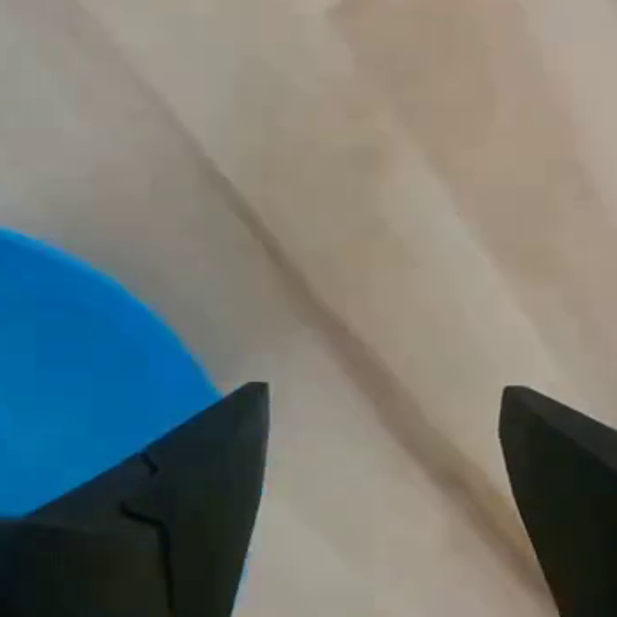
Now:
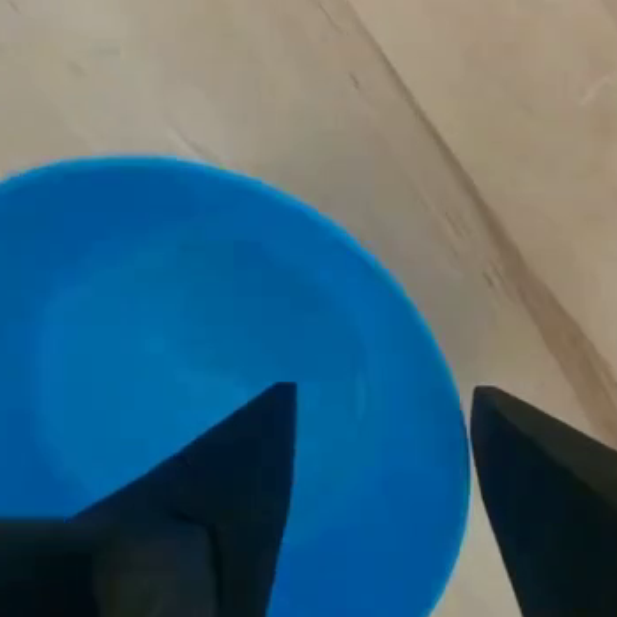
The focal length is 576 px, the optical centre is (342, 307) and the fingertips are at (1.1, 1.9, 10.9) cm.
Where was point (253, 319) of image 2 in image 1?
[42, 363]
